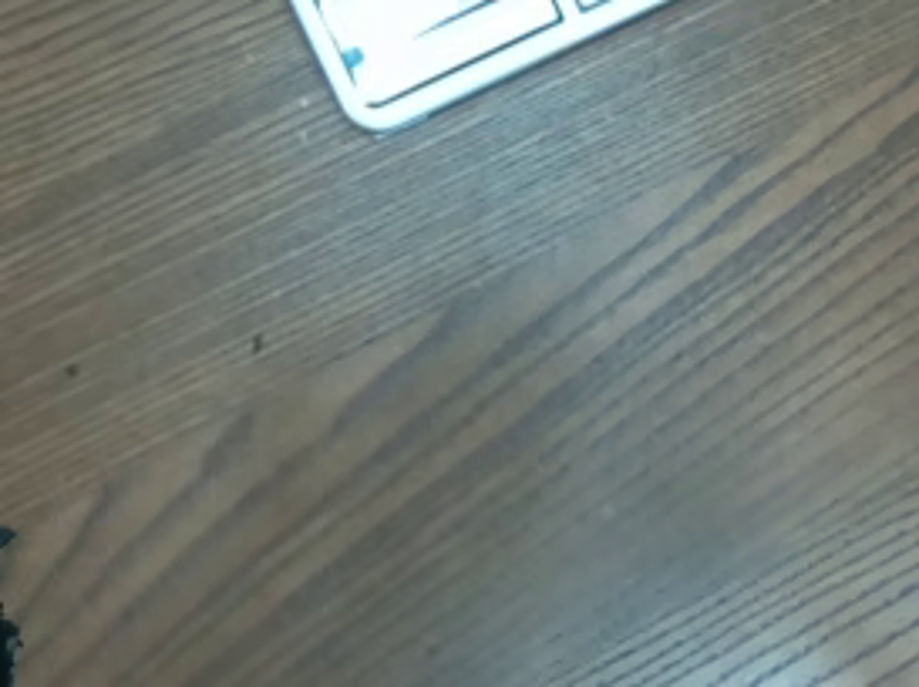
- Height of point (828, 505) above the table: 0 inches
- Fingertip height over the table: 10 inches
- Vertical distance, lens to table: 14 inches
